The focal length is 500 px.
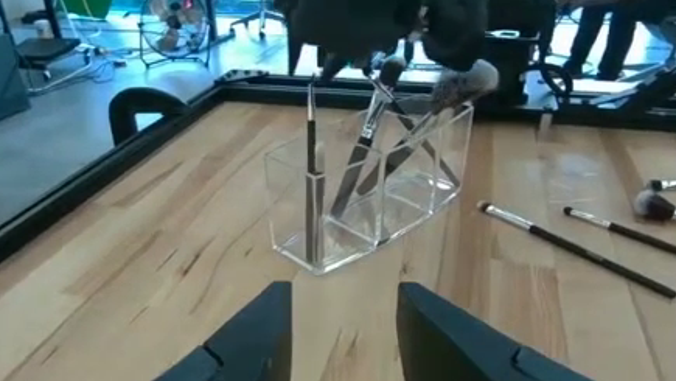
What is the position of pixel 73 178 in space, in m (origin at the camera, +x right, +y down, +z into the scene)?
(-0.251, -0.012, 0.460)

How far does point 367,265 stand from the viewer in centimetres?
37.1

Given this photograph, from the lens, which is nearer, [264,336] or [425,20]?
[264,336]

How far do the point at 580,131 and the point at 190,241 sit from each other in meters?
0.447

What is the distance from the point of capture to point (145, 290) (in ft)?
1.124

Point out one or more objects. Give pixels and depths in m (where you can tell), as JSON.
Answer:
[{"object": "clear holder", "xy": [369, 202]}, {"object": "loose brushes", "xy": [580, 243], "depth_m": 0.394}]

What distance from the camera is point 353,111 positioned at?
66.5cm

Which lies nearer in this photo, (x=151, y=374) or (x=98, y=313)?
(x=151, y=374)

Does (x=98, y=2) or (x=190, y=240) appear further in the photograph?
(x=98, y=2)

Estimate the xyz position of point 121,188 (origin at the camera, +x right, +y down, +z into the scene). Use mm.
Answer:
(-211, -2, 477)

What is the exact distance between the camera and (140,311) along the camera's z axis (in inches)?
12.70

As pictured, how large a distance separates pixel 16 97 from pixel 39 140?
65.7 cm

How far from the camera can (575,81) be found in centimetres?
66.1

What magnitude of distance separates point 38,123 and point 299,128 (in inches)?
121.24

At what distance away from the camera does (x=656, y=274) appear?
36.1 centimetres

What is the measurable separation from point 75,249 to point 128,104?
0.892ft

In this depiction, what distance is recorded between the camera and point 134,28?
453.4 cm

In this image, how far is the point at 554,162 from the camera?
1.703ft
